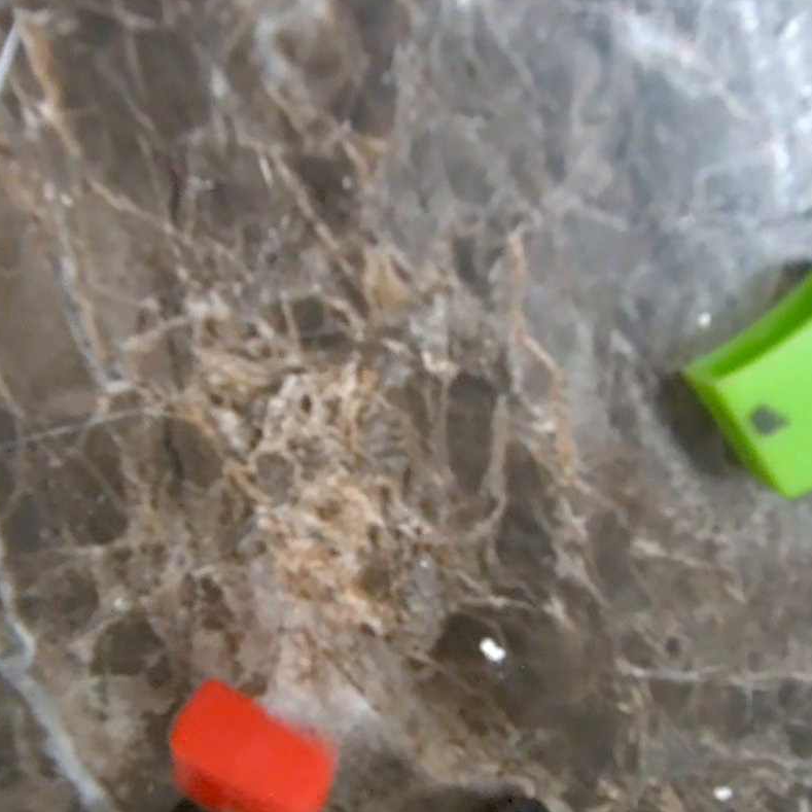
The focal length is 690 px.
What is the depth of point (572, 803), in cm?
9.6
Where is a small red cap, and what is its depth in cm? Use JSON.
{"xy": [253, 767], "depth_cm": 8.7}
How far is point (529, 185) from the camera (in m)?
0.07
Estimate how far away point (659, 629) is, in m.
0.09
